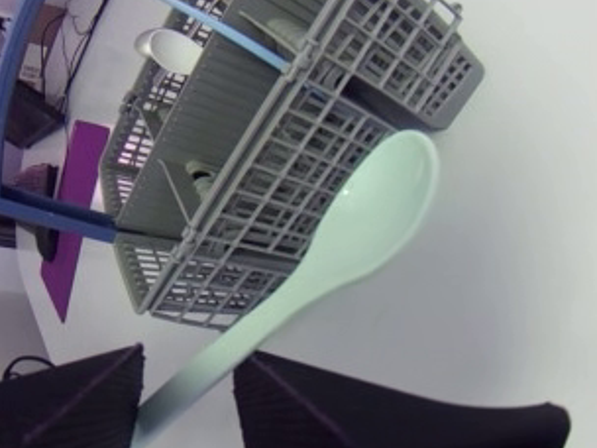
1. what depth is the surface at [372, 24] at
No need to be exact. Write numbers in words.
Seventeen centimetres.
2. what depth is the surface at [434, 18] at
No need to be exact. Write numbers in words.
Eighteen centimetres.
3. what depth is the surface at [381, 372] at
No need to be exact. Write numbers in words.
Twenty-five centimetres.
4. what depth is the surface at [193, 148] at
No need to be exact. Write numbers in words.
Twenty-six centimetres.
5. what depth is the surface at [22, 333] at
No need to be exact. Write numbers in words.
Two hundred nineteen centimetres.
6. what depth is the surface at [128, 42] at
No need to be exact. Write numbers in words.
Sixty-eight centimetres.
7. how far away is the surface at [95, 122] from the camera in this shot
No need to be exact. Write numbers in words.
Seventy-three centimetres.
